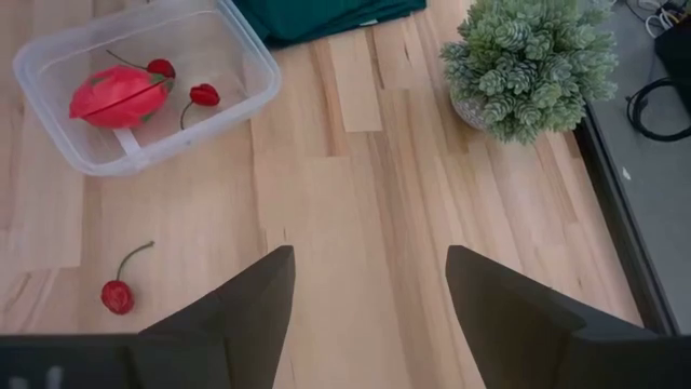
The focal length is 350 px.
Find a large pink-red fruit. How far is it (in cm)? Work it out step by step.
Location: (117, 96)
Endpoints: (111, 127), (127, 66)
Apparent size = sqrt((127 - 111)^2 + (127 - 66)^2) = 63 px
True size ≈ 5.1 cm
Depth = focal length * true size / apparent size = 350 * 5.1 / 63 = 28.3 cm
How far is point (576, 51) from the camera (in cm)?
28.4
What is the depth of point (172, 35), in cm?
34.6
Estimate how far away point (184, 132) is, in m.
0.269
